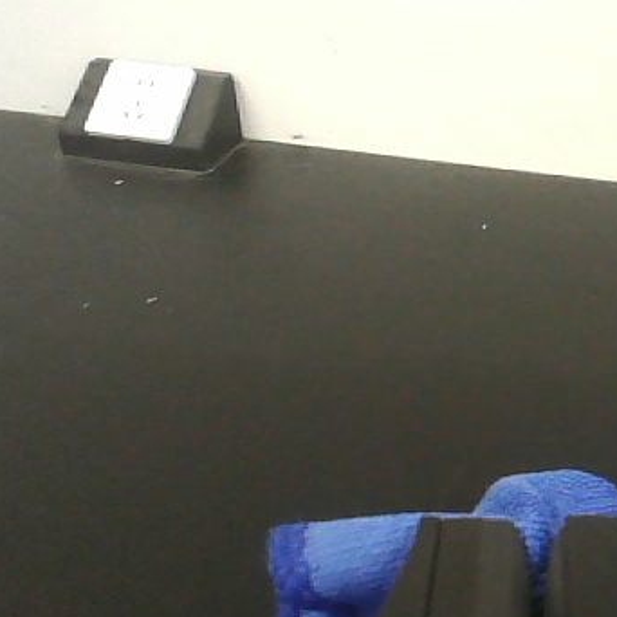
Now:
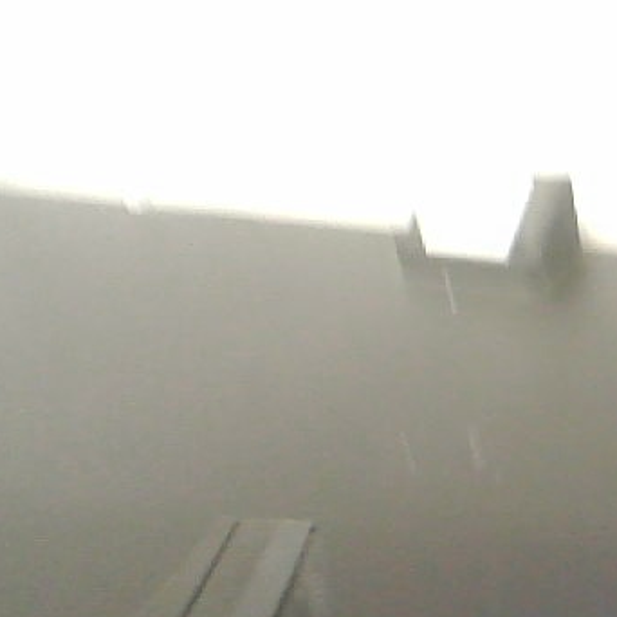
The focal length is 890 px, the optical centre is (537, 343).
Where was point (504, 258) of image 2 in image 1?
[167, 140]
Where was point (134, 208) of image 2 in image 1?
out of view
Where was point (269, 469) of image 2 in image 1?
out of view
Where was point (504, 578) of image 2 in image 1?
[183, 381]
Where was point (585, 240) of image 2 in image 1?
[246, 127]
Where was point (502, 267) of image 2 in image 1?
[166, 148]
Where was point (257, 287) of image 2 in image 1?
out of view
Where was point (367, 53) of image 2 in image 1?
out of view
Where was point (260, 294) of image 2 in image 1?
out of view
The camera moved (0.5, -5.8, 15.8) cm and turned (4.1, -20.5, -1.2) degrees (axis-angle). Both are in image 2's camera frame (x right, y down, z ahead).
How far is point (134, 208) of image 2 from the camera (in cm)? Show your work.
Match in image 1: out of view, so can't triangulate
Estimated depth ≈ 103.5 cm
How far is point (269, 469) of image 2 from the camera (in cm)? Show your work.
Match in image 1: out of view, so can't triangulate
Estimated depth ≈ 58.4 cm
